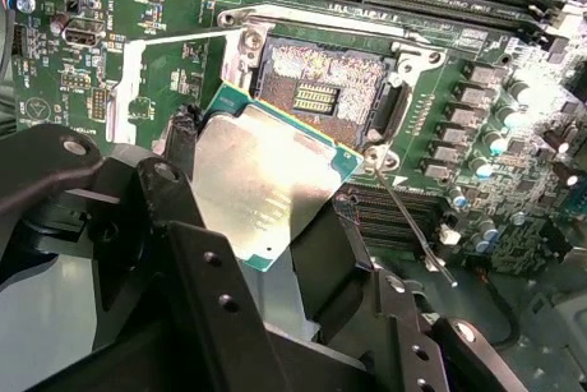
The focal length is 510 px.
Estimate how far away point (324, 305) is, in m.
0.129
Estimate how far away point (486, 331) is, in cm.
26.4
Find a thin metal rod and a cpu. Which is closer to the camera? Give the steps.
Thin metal rod: pixel (414, 224), depth ≈ 27.4 cm
Cpu: pixel (264, 183), depth ≈ 14.2 cm
Depths: 14.2 < 27.4
Answer: cpu
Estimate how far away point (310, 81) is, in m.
0.231
